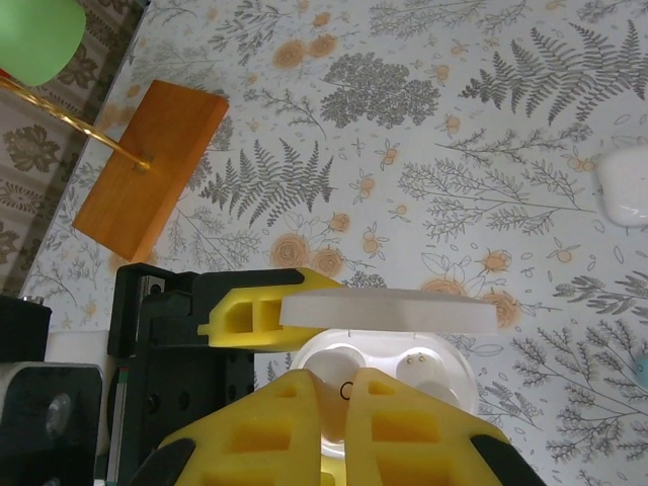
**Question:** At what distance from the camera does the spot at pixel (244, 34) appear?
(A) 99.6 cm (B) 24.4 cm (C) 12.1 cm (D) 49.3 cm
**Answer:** (D) 49.3 cm

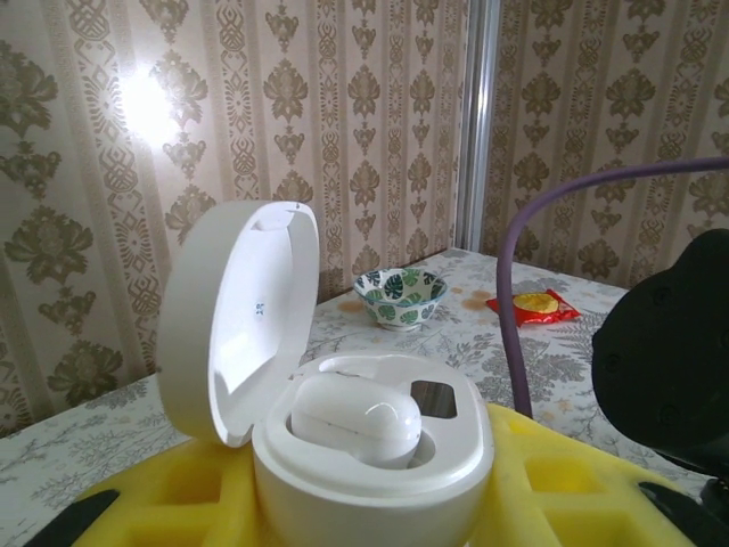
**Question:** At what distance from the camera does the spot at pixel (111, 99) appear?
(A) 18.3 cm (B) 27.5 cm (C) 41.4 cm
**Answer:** (C) 41.4 cm

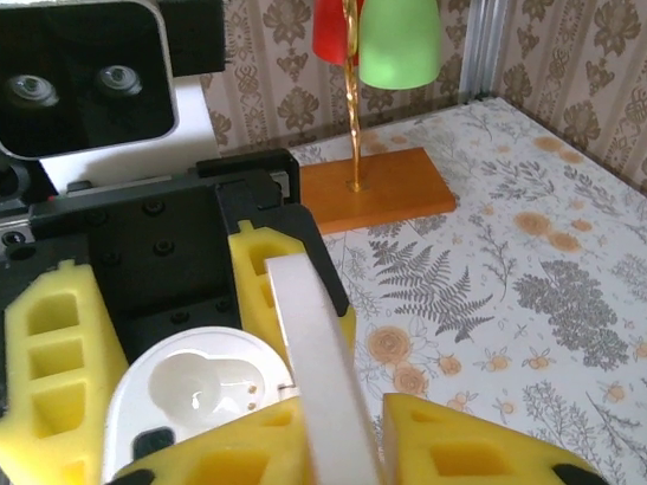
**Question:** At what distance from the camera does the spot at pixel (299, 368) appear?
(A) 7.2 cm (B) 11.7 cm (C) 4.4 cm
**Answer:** (A) 7.2 cm

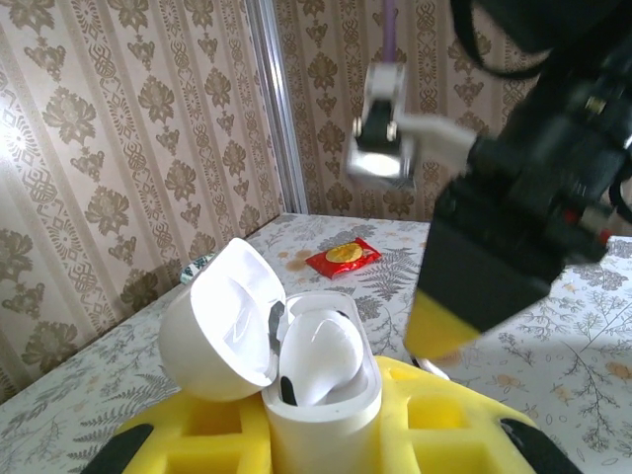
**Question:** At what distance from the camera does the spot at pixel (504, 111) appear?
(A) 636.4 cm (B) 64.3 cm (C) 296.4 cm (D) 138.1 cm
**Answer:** (B) 64.3 cm

